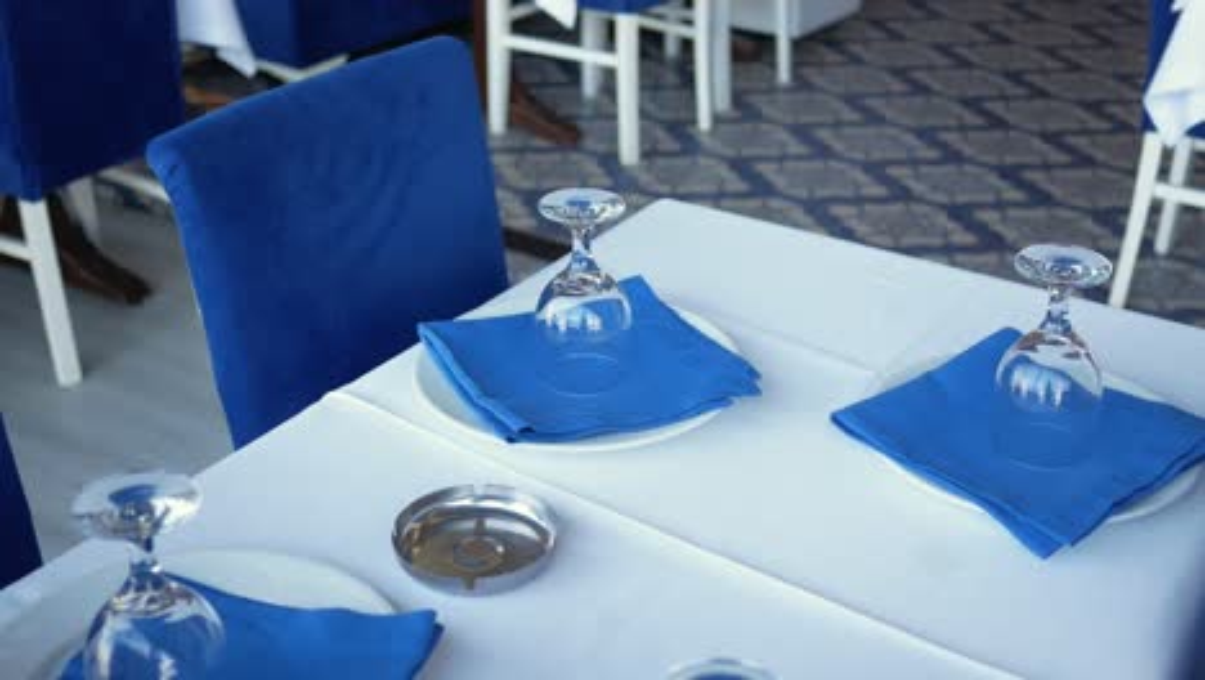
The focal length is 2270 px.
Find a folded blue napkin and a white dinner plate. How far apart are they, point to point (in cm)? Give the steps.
Folded blue napkin: at (624, 408), depth ~ 165.1 cm
White dinner plate: at (475, 426), depth ~ 164.3 cm
Difference across the image ~ 10.9 cm
Depth difference = 165.1 - 164.3 = 0.8 cm
Total distance = sqrt(difference across the image**2 + depth difference**2) = sqrt(10.9**2 + 0.8**2) = 10.9 cm
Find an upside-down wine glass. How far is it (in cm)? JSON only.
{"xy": [1051, 367], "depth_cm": 162.5}
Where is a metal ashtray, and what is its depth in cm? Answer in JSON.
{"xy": [475, 539], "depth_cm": 153.1}
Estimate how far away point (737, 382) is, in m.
1.682
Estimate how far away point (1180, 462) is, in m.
1.585
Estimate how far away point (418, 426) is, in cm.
165.3
